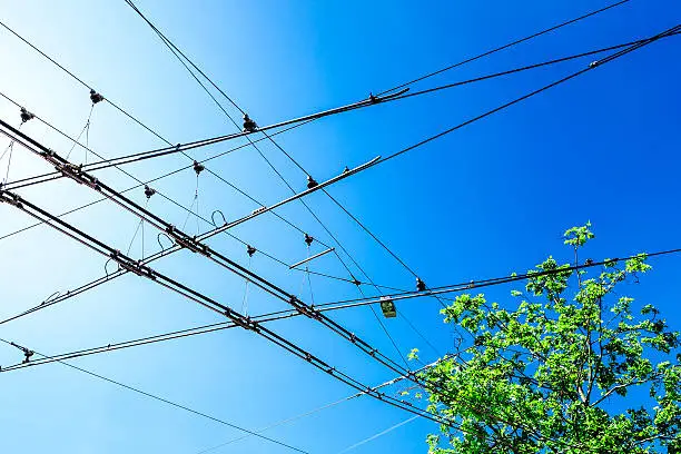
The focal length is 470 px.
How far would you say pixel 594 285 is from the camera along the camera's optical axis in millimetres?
17984

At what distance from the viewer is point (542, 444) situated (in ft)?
51.2

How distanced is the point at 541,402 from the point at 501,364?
1.93 m

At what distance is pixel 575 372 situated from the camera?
17375mm

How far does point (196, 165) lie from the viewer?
24.3ft

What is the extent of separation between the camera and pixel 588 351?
56.4 feet

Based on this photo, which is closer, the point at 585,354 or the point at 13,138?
the point at 13,138

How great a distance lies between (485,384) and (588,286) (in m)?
5.58

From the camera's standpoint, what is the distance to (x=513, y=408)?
16.6 m

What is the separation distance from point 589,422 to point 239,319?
13778mm

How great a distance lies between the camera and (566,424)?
16328mm

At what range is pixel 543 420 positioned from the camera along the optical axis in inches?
656

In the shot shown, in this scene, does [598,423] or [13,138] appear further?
[598,423]

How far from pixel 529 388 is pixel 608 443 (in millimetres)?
3496

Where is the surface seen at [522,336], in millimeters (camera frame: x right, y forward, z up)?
(7053, 18172, -4249)

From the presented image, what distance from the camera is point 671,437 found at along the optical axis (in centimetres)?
1534

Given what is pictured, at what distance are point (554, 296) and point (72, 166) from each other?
18.6 meters

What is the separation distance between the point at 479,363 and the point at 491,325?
163 cm

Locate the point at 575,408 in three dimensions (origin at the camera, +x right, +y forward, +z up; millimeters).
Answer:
(8190, 16312, -6331)

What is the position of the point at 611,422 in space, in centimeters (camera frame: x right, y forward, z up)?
(943, 1631, -680)
